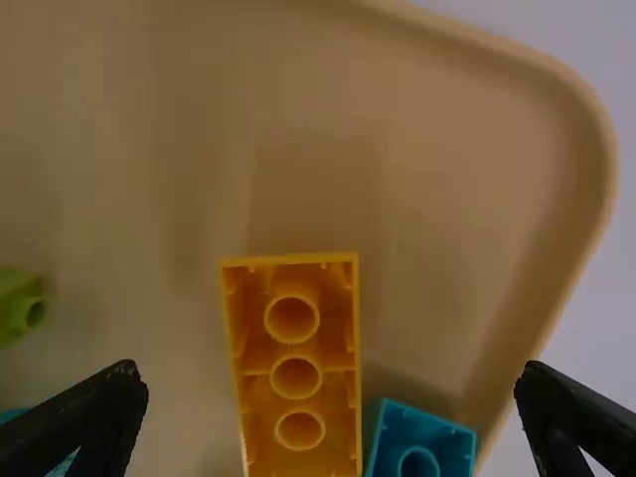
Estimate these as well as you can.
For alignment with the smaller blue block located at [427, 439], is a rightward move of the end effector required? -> Yes
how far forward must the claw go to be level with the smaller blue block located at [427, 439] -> 0.9 centimeters
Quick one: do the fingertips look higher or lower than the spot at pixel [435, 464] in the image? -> Higher
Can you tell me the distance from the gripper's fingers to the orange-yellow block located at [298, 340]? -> 1.3 centimeters
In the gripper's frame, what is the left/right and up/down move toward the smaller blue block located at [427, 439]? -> Right: 3.0 centimeters, down: 3.3 centimeters
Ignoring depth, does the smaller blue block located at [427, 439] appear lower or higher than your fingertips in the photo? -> Lower
